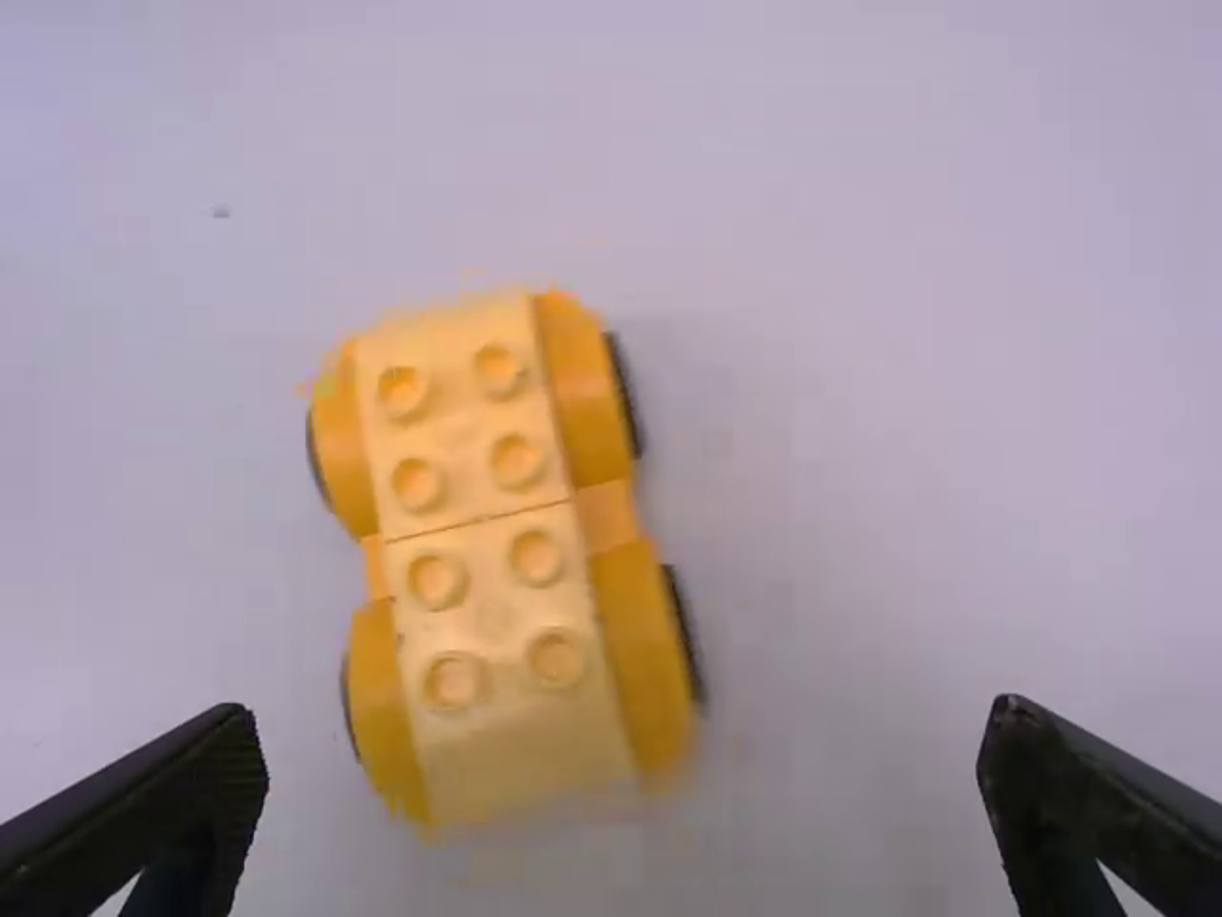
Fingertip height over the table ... 6 centimetres.
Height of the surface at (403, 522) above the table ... 4 centimetres.
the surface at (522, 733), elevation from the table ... 4 centimetres.
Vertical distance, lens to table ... 16 centimetres.
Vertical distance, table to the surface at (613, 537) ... 2 centimetres.
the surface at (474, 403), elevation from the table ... 4 centimetres.
